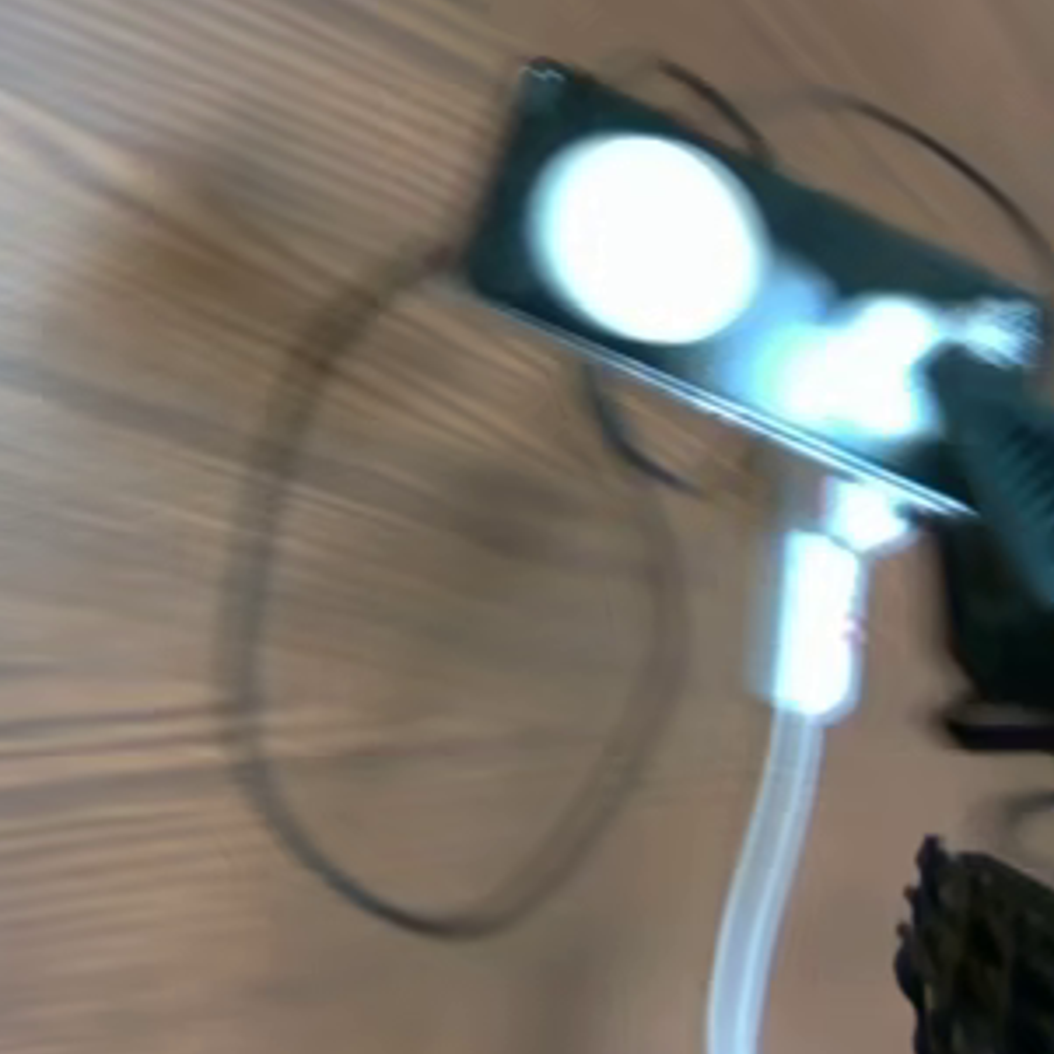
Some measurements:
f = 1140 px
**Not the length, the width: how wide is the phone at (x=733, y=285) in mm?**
64 millimeters.

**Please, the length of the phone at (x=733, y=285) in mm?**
128 millimeters.

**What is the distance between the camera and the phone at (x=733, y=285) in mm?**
290 millimeters.

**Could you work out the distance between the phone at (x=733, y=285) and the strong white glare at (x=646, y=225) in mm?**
28 millimeters.

